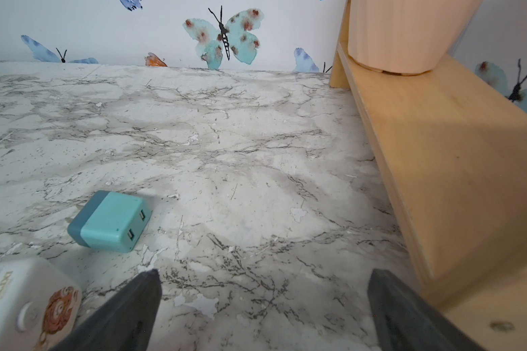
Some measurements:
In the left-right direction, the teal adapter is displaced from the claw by 12 centimetres left.
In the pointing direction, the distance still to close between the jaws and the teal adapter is 8 centimetres.
